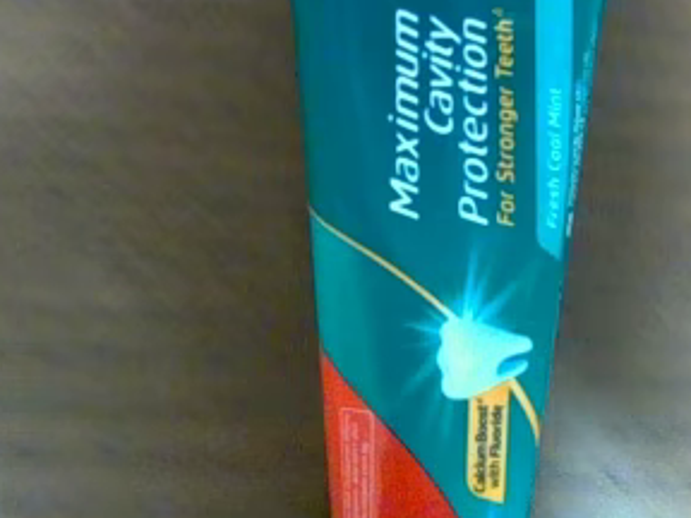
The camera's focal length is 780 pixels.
> closer one? pixel (673, 488) / pixel (339, 353)
Pixel (339, 353).
> In this photo, does pixel (5, 272) lie less than 60 millimetres from the point the shot was taken from? Write 1 for yes and 0 for no.
0
> If I'm looking through this camera, how far away is pixel (656, 464)? Roughly is fine. Say it as you would aloud.
Ninety-four millimetres.
> Camera distance of pixel (27, 133)? Roughly is fine. Say it as you would aloud.
Eighty-seven millimetres.
> How far back from the lens is pixel (437, 507)? Roughly is fine. Say it as you would aloud.
Seventy-one millimetres.
> Find the depth of pixel (509, 140). Roughly is fine. Say it as you would aloud.
Sixty-nine millimetres.
